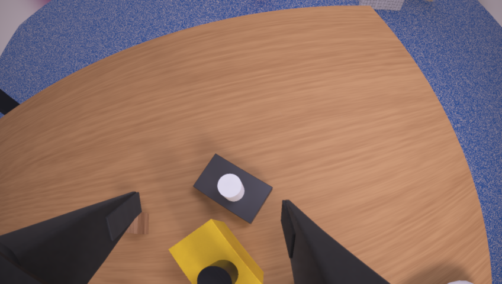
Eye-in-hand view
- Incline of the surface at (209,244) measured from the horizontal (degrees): 0
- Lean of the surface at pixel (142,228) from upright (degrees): 0
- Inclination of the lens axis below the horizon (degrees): 67
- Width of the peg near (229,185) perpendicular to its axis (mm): 21
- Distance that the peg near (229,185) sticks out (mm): 27
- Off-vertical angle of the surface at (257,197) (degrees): 90
